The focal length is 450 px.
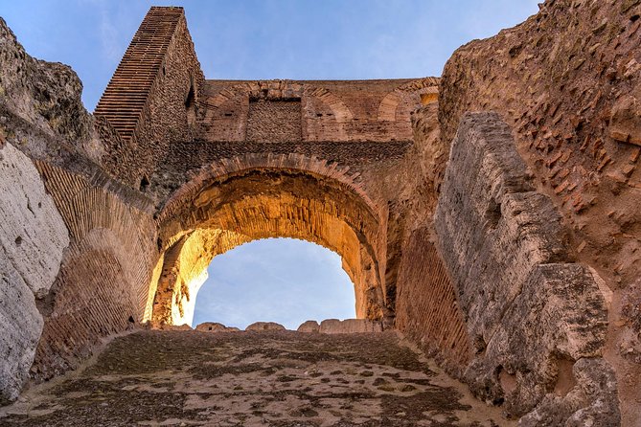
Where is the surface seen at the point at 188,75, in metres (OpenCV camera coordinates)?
(-2.75, -2.88, 9.33)

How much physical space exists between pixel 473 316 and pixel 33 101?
4.00 metres

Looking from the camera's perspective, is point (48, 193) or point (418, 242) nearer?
point (48, 193)

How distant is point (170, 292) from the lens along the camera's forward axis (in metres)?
7.85

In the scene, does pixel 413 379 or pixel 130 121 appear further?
pixel 130 121

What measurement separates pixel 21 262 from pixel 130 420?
139cm

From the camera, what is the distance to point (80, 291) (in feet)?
12.7

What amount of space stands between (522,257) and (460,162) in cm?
121

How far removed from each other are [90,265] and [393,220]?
3.52 meters

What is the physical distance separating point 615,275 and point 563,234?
344 mm

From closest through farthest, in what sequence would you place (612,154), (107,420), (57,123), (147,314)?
1. (612,154)
2. (107,420)
3. (57,123)
4. (147,314)

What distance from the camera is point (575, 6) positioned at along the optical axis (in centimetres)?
249

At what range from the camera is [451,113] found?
4.00 meters

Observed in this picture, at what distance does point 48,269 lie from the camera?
333 cm

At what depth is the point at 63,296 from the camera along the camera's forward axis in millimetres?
3562

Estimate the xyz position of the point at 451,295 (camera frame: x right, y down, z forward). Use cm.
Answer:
(98, 61, 334)

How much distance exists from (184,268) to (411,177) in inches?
205

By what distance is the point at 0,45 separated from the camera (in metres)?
3.44

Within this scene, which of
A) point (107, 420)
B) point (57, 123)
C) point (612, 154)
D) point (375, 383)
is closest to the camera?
point (612, 154)

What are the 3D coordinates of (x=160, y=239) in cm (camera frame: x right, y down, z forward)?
(-234, 39, 656)

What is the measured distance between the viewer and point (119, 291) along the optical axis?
487 cm

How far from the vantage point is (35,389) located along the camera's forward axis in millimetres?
2873

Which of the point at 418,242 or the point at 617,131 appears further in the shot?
the point at 418,242
